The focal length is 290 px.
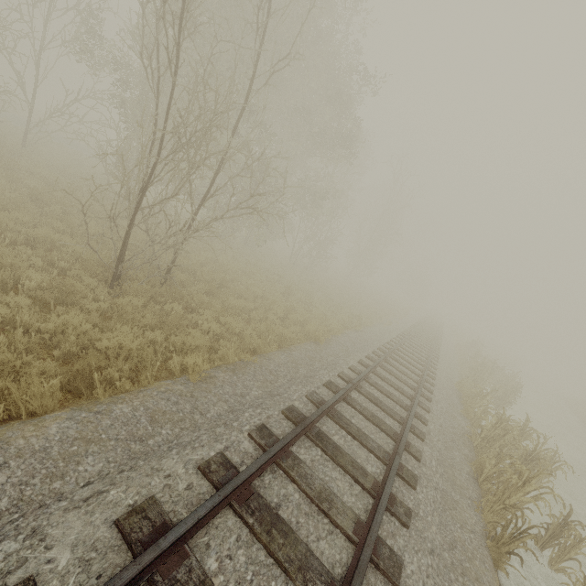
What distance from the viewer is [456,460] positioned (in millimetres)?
7191

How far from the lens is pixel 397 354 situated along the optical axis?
42.1ft

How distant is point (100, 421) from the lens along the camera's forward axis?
3.66 meters

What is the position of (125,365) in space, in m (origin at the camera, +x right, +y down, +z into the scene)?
(-2.86, 1.25, 5.02)

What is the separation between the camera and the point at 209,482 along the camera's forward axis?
136 inches

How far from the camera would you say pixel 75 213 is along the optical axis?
10.6m

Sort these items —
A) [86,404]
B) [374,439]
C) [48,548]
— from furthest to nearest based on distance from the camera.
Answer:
1. [374,439]
2. [86,404]
3. [48,548]

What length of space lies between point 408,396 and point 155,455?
25.0 feet

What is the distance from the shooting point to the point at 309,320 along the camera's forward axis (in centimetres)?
1256

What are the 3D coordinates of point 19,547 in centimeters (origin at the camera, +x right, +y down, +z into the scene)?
(-211, 196, 226)

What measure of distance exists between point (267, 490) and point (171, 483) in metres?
1.20

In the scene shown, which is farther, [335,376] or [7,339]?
[335,376]

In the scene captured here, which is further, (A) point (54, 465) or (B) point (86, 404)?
(B) point (86, 404)

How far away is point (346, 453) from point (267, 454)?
178 centimetres

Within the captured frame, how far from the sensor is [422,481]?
216 inches

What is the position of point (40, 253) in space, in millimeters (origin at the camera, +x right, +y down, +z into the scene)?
(-6000, -947, 6969)

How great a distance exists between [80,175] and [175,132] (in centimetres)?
1283

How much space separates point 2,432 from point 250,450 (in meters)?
2.81

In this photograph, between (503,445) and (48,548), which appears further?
(503,445)

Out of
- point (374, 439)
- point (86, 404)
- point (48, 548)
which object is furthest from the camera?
point (374, 439)

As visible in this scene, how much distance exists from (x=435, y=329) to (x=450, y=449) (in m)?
23.8

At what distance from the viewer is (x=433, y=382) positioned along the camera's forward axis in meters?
11.9
